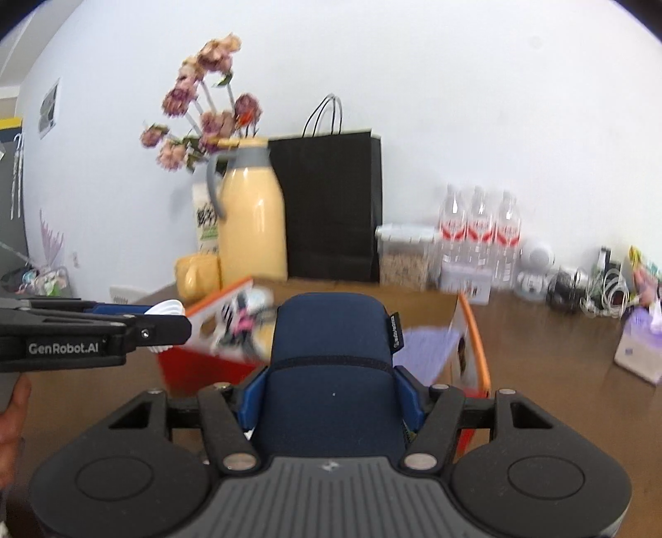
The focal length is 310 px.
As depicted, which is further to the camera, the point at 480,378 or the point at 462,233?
the point at 462,233

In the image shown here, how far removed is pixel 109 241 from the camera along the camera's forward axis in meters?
1.097

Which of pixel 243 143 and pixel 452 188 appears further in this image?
pixel 452 188

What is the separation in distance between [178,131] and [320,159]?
576 millimetres

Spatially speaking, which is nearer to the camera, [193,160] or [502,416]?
[502,416]

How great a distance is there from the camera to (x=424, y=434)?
6.7 cm

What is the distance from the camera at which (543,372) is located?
1.088 ft

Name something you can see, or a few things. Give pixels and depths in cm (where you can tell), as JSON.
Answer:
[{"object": "lid", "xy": [168, 311]}, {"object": "navy zip pouch", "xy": [333, 356], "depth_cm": 12.9}, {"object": "lilac cloth", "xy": [426, 348], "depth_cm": 28.2}]

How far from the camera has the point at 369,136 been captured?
539 millimetres

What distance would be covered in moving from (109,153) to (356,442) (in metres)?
1.440

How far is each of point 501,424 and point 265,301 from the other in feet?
1.251

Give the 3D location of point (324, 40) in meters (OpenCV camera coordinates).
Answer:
(-0.018, -0.665, 0.586)

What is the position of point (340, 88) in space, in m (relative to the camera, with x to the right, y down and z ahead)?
(0.022, -0.514, 0.627)

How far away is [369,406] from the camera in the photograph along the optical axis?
11.3 cm

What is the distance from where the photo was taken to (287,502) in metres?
0.045

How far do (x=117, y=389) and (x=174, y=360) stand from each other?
0.373 feet

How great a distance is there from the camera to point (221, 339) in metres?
0.331

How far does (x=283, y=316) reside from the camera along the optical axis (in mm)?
147
